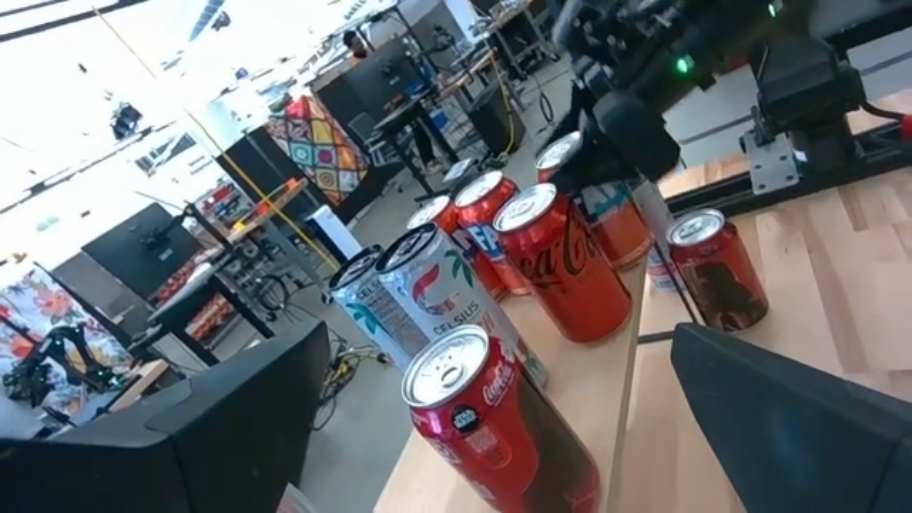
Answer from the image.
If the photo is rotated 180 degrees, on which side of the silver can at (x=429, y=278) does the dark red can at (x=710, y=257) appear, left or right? left
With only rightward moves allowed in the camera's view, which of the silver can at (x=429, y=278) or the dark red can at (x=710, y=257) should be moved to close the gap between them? the silver can
